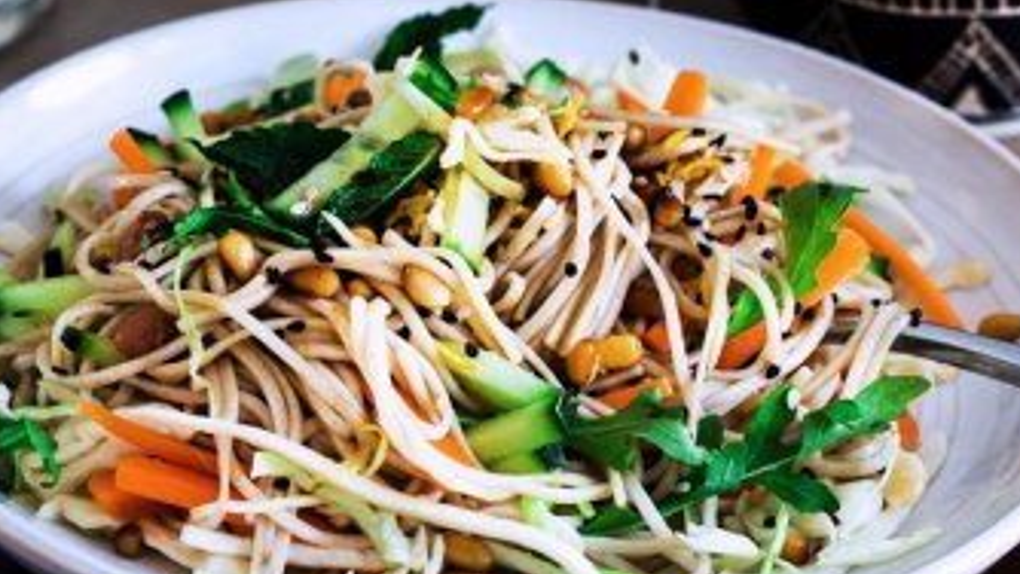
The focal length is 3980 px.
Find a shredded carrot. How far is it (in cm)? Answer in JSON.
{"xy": [151, 441], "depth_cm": 69.3}
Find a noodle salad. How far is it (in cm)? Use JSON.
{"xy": [462, 343], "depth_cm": 70.7}
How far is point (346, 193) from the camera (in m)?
0.723
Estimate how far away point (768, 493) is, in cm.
70.0
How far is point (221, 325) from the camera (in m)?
0.713
